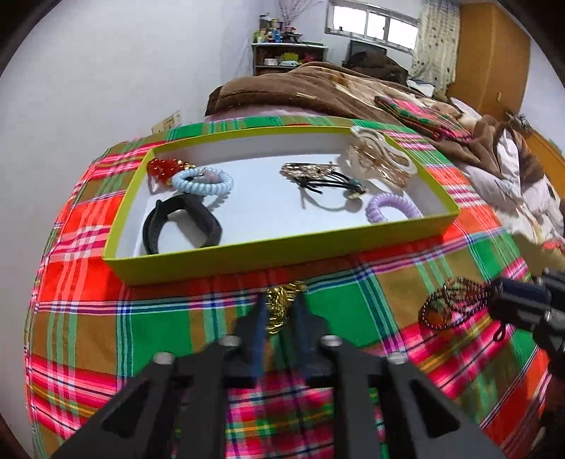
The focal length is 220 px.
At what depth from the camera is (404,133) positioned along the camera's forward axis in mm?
320

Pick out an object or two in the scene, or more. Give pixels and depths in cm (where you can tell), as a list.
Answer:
- plaid cloth [159, 318]: 11.4 cm
- yellow-green tray [283, 254]: 12.8 cm
- black band [184, 222]
- gold chain [279, 307]

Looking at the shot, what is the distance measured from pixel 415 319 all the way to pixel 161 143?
35.3 centimetres

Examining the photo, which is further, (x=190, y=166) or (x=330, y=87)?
(x=330, y=87)

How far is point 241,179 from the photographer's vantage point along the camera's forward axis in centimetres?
19.8

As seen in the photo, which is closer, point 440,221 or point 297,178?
point 440,221

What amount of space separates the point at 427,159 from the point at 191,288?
0.357 m

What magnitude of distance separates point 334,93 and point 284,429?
667mm

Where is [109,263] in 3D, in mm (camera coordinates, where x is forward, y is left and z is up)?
(102, 103, -12)

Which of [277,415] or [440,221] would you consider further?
[440,221]

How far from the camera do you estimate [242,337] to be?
8.4cm

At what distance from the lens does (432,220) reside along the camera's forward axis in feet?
0.450

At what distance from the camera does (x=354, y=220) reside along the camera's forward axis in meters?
0.168

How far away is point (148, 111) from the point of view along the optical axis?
0.758m

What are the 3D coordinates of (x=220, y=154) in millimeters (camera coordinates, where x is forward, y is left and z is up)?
(215, 62, 96)

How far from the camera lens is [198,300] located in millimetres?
124

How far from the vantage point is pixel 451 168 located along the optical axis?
0.254 meters

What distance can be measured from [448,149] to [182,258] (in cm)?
62.8
